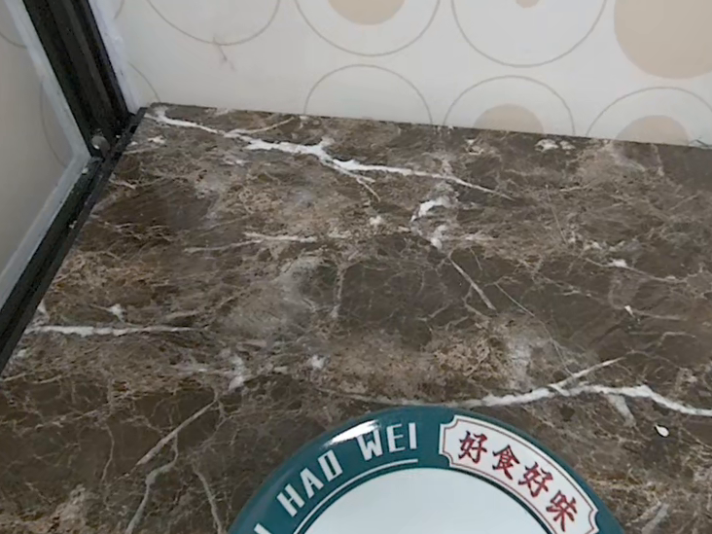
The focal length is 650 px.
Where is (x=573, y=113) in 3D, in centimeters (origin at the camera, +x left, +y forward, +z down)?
(-16.8, 48.4, -11.1)

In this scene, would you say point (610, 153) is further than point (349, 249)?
Yes

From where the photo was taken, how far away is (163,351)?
0.385m

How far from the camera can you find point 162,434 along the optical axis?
13.98 inches

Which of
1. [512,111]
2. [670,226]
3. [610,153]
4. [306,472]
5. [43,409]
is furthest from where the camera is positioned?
[512,111]

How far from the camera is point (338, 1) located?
452mm

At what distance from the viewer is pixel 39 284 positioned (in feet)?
1.458

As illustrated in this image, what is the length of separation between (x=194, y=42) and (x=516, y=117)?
250mm

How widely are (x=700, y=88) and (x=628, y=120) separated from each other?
5.4 centimetres

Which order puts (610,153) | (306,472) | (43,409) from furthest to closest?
(610,153) → (43,409) → (306,472)

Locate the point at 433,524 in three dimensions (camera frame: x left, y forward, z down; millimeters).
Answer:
(-36, 297, 106)

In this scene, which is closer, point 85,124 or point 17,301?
point 17,301

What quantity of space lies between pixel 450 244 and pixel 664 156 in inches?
7.13

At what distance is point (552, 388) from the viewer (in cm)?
35.7

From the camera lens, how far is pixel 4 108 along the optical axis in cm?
46.0

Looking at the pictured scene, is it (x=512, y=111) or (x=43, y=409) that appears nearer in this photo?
(x=43, y=409)

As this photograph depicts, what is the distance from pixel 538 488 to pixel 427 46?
299mm

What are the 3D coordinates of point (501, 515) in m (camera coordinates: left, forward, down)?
(-0.066, 0.295, 0.103)

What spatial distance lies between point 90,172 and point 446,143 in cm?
28.7

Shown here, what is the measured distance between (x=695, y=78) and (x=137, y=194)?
40.2 centimetres

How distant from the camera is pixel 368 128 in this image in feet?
1.612

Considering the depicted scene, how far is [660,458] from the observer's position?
33.0 centimetres

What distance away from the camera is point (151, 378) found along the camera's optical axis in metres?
0.375
